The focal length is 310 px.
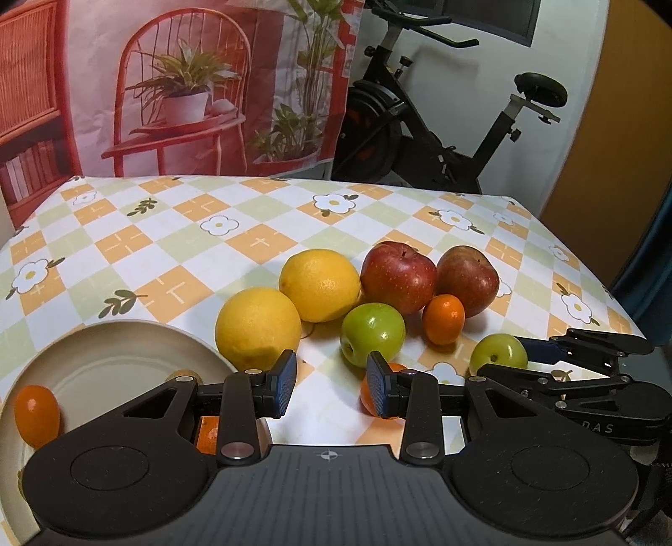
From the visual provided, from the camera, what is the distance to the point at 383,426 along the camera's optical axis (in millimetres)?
193

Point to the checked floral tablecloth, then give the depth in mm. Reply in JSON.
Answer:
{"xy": [177, 235], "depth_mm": 312}

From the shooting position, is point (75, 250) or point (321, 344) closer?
point (321, 344)

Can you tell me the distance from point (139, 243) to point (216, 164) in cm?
68.4

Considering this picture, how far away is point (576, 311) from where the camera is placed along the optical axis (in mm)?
315

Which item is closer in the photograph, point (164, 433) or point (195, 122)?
point (164, 433)

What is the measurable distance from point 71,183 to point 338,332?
1.708ft

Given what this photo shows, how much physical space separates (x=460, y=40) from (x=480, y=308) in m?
1.439

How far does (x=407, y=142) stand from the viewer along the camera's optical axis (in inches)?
47.68

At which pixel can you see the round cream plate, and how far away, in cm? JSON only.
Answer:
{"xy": [105, 357], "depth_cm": 17.6}

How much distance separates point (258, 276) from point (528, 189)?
139.6cm

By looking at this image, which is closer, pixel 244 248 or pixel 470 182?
pixel 244 248

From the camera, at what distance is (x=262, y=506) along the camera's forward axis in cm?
4.4

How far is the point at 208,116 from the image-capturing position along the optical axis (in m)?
0.754

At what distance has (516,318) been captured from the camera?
0.291 m

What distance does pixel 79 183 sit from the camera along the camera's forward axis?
1.268 ft

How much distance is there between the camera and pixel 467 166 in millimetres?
1080

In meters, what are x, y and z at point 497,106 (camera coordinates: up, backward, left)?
(0.785, -1.083, -0.740)

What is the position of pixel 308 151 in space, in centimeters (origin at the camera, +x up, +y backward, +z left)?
(52.9, -117.6, 8.4)
